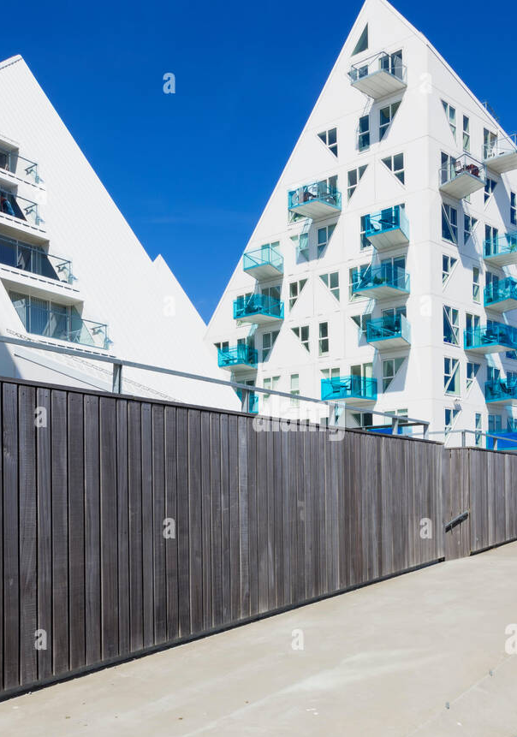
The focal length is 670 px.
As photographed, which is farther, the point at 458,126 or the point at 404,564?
the point at 458,126

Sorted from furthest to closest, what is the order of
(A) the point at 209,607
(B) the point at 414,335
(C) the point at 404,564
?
(B) the point at 414,335, (C) the point at 404,564, (A) the point at 209,607

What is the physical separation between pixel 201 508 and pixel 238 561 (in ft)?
2.89

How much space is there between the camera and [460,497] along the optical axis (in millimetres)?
12490

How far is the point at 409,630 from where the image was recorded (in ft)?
22.6

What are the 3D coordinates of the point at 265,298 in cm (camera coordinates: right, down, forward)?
(42, -361, 3650)

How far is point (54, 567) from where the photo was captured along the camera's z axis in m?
5.64

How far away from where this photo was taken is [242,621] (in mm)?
7413

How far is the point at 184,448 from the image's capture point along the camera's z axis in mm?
7058

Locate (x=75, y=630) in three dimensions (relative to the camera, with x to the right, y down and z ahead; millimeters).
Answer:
(-1590, 2272, 5699)

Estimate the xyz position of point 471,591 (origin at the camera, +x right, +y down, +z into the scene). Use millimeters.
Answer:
(2933, 3062, 8841)

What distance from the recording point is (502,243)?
1312 inches

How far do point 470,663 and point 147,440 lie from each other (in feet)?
12.1

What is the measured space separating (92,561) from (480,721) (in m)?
3.50

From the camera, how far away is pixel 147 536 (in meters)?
6.49

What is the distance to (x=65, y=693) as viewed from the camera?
5.25 metres

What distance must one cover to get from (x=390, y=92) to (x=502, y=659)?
100ft

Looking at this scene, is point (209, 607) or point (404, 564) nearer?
point (209, 607)

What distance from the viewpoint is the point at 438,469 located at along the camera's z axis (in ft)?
38.8

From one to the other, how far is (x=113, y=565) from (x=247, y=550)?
1978 mm

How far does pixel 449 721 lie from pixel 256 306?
3271 cm

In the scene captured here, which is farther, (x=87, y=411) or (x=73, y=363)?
(x=73, y=363)

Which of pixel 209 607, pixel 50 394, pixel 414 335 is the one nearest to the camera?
pixel 50 394
